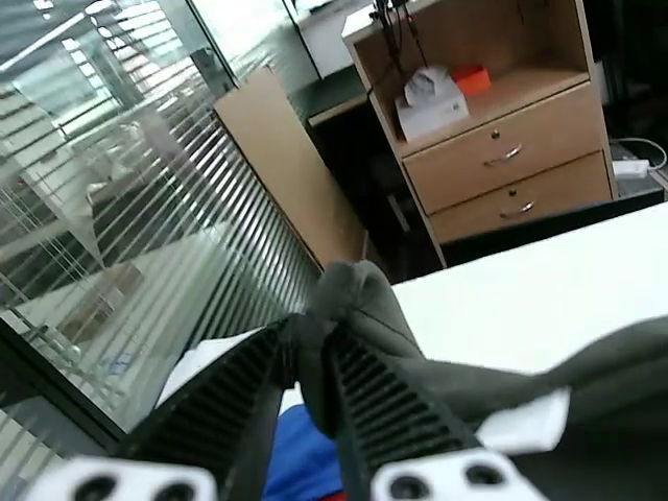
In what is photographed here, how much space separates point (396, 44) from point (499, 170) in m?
0.623

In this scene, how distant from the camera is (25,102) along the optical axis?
2.377ft

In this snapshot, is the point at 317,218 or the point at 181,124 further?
the point at 317,218

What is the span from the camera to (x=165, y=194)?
37.28 inches

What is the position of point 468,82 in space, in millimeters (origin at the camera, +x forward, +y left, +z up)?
(1696, -516, 574)

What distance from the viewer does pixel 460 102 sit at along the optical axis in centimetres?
160.7

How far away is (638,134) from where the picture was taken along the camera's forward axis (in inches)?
82.02

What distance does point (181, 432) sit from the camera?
0.275 feet

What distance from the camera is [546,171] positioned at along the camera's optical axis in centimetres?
156.7

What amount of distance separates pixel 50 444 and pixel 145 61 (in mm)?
788

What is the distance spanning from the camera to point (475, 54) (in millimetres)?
1775

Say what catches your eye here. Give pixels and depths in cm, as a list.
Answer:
- drawer cabinet (501, 157): 155.7 cm

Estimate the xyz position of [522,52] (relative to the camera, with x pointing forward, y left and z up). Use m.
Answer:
(1.758, -0.735, 0.706)

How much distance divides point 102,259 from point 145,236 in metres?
0.112

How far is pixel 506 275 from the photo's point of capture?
0.561 m

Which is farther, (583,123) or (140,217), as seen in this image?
(583,123)

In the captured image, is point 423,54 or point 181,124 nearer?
point 181,124

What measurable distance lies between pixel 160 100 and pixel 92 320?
53.9 cm
